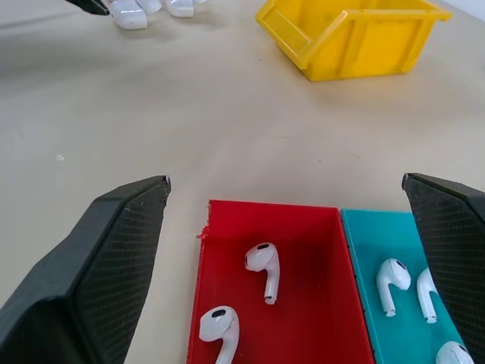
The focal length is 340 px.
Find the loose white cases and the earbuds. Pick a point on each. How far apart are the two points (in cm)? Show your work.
Loose white cases: at (130, 3), depth ≈ 38.9 cm
Earbuds: at (264, 267), depth ≈ 19.5 cm
Gap in the image plane ≈ 28.9 cm
Depth gap = 38.9 − 19.5 = 19.4 cm
Distance = √(gap in the image plane² + depth gap²) = √(28.9² + 19.4²) = 34.8 cm
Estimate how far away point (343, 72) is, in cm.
37.4
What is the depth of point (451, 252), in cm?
7.7
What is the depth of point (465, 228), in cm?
7.2
